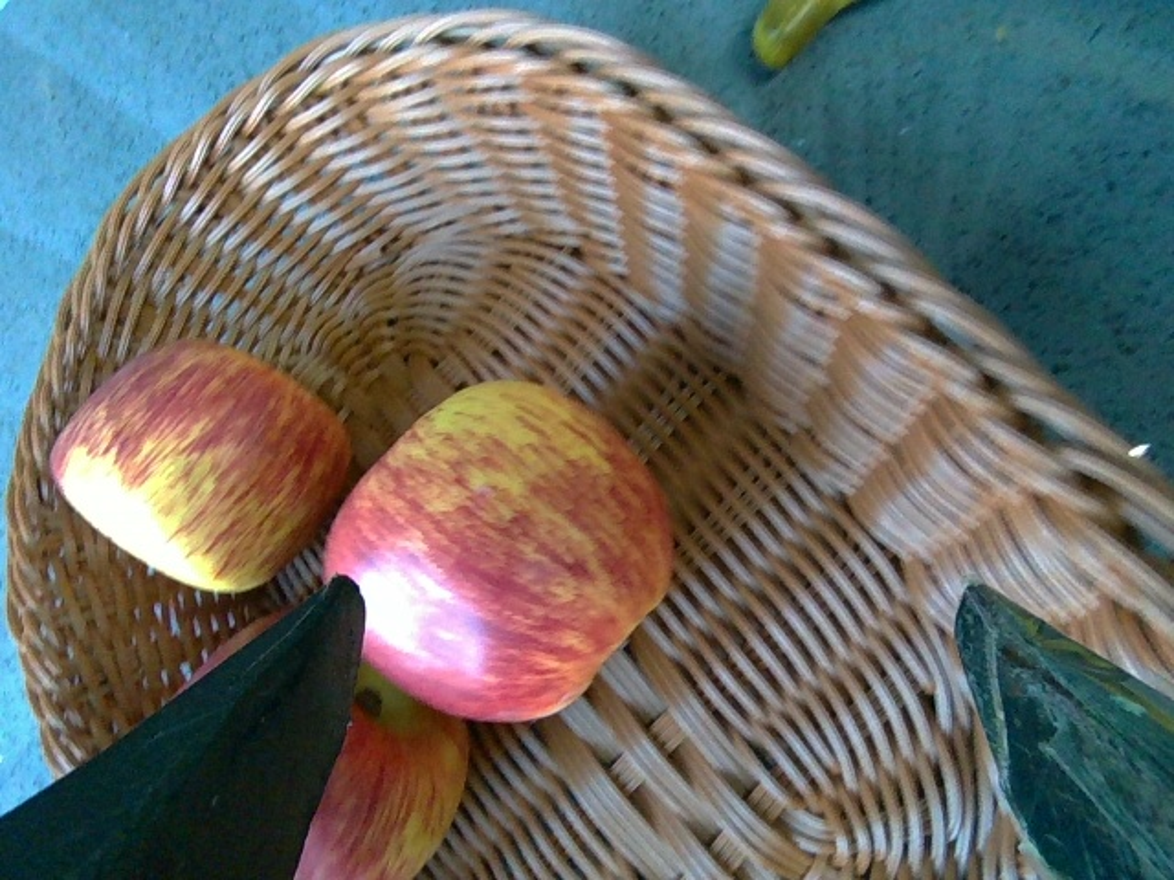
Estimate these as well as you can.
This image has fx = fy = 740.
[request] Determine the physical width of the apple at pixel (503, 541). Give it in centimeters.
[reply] 6.5 centimeters
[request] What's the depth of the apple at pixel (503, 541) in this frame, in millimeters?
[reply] 142 millimeters
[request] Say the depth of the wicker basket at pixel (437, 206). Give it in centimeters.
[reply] 23.5 centimeters
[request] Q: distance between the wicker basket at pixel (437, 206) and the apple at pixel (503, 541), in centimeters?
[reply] 13.7 centimeters
